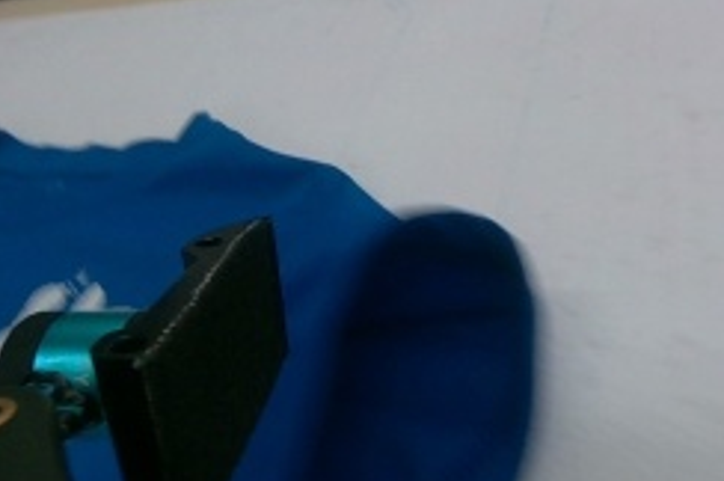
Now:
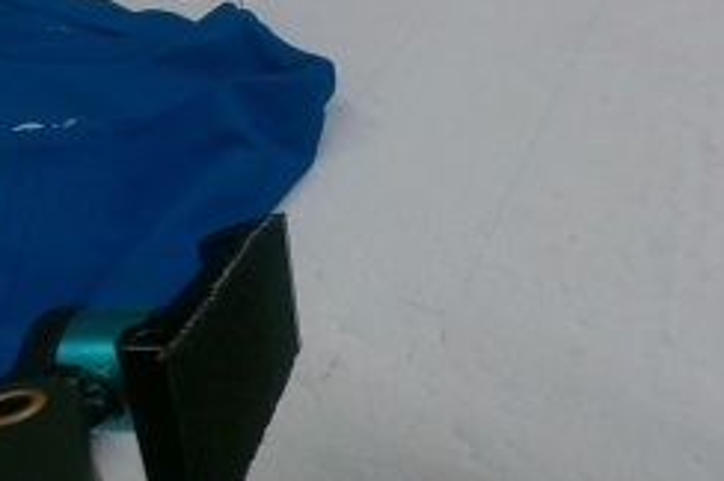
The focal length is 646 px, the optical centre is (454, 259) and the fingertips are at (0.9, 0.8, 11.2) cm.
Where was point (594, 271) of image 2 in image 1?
[596, 287]
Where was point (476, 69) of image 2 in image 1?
[445, 106]
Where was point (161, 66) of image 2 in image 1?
[153, 195]
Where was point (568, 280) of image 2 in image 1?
[571, 305]
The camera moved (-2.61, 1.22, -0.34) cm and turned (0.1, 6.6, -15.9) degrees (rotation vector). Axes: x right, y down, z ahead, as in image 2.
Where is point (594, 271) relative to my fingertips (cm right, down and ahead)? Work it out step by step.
Match in image 1: (596, 287)
Lens distortion: small
With the camera's turn undone = (596, 287) rotated by (-0.1, -6.6, 15.9) degrees = (508, 315)
Disparity in x = 508 − 594 = -86 px
Pixels from centre = 508 − 454 = 54 px
Depth = (focal length × move right − pixels from centre × move ahead) ÷ disparity = (646 × (-2.61) − 54 × (-0.34)) ÷ (-86) = (-1686.06 − (-18.36)) ÷ (-86) = -1667.7 ÷ (-86) = 19.4 cm
Right of the camera = (x − centre x) × depth ÷ focal length = (594 − 454) × 19.4 ÷ 646 = 4.2 cm
Down from the camera = (y − centre y) × depth ÷ focal length = (271 − 259) × 19.4 ÷ 646 = 0.4 cm
From the fingertips = (right, down, depth) − fingertips = (4.2, 0.4, 19.4) − (0.9, 0.8, 11.2) = (3.3, -0.4, 8.2) cm
If I closed now, would that point be between the fingertips? no
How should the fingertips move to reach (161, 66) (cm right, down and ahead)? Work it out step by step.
Match in image 1: (153, 195)
Lens distortion: small
With the camera's turn undone = (153, 195) rotated by (-0.1, -6.6, 15.9) degrees = (90, 97)
Disparity in x = 90 − 161 = -71 px
Pixels from centre = 90 − 454 = -364 px
Depth = (focal length × move right − pixels from centre × move ahead) ÷ disparity = (646 × (-2.61) − (-364) × (-0.34)) ÷ (-71) = (-1686.06 − 123.76) ÷ (-71) = -1809.82 ÷ (-71) = 25.5 cm
Right of the camera = (x − centre x) × depth ÷ focal length = (161 − 454) × 25.5 ÷ 646 = -11.6 cm
Down from the camera = (y − centre y) × depth ÷ focal length = (66 − 259) × 25.5 ÷ 646 = -7.6 cm
From the fingertips = (right, down, depth) − fingertips = (-11.6, -7.6, 25.5) − (0.9, 0.8, 11.2) = (-12.5, -8.4, 14.3) cm
If I closed now, would that point be between the fingertips? no
